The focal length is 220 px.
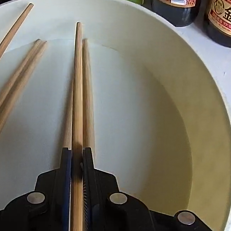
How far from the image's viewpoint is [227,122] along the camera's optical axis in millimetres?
116

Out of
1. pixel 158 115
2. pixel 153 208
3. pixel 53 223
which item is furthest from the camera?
pixel 158 115

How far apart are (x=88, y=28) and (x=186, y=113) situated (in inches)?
4.69

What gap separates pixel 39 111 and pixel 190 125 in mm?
129

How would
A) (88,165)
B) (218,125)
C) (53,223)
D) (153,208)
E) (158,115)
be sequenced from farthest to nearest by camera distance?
(158,115) > (153,208) > (218,125) > (88,165) > (53,223)

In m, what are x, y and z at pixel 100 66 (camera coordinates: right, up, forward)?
(-0.014, 0.046, 0.201)

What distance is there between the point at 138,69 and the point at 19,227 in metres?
0.166

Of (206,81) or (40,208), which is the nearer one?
(40,208)

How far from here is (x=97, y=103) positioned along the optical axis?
0.613 feet

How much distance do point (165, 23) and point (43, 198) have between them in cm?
13.7

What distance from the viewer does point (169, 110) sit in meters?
0.181

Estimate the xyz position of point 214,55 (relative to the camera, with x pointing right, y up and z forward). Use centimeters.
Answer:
(12.0, 6.8, 23.4)

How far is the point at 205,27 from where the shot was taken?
24.6 centimetres

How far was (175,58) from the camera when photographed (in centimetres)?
15.6

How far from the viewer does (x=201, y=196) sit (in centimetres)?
13.3

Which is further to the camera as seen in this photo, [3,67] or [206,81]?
[3,67]

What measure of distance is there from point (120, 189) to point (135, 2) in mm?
234

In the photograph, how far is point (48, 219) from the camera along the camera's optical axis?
7.1cm

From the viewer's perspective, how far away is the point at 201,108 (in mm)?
144

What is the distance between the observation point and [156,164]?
0.540ft

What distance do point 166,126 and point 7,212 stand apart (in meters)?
0.139

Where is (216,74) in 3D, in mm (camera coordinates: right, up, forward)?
(115, 43, 224)

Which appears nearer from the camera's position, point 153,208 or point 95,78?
point 153,208
